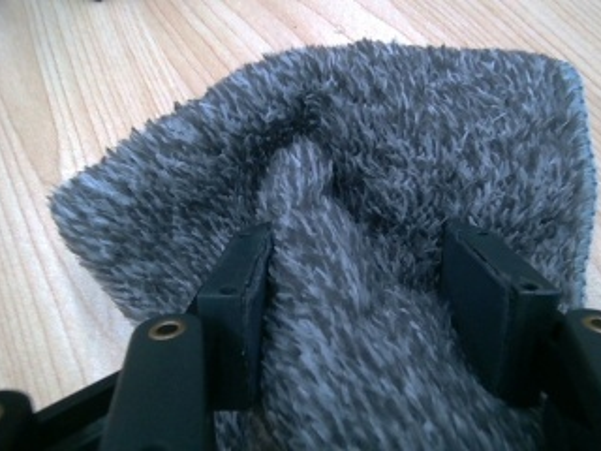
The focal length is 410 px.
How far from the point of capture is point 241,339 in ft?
0.222

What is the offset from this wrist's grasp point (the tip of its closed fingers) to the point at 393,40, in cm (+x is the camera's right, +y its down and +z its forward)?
(1.9, -7.6, 3.9)

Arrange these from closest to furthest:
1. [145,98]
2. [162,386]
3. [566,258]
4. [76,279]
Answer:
1. [162,386]
2. [566,258]
3. [76,279]
4. [145,98]

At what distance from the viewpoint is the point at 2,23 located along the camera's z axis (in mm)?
165

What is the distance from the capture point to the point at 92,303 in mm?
119

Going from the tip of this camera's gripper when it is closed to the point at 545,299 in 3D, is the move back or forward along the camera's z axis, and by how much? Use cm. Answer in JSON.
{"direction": "back", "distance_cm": 4.7}

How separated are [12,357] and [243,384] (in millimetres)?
83

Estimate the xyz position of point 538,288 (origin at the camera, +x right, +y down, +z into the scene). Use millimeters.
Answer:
(40, 11, 66)

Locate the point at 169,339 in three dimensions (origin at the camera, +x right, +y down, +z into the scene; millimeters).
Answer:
(-19, 17, 62)

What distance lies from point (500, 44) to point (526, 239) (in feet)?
0.302

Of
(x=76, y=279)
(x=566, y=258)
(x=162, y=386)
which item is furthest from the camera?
(x=76, y=279)

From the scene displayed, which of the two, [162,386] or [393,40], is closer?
[162,386]

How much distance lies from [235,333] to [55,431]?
27mm

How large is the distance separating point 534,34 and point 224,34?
0.387 ft

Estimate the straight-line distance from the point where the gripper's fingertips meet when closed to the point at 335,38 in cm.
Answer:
8.7

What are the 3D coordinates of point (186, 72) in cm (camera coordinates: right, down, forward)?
(-4.1, -5.6, 15.0)

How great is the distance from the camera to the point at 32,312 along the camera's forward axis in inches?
4.70

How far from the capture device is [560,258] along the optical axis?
0.303 feet

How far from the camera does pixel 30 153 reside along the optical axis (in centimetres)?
14.0

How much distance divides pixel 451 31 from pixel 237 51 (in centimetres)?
8.1

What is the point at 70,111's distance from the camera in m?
0.146

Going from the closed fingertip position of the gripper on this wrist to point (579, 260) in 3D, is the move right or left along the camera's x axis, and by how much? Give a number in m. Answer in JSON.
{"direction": "right", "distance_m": 0.050}

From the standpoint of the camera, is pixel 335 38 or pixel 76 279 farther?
pixel 335 38

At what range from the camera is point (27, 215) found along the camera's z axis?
0.131 meters

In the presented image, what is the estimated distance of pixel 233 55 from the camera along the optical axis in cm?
15.2

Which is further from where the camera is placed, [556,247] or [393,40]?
[393,40]

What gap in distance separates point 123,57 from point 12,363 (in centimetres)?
10.8
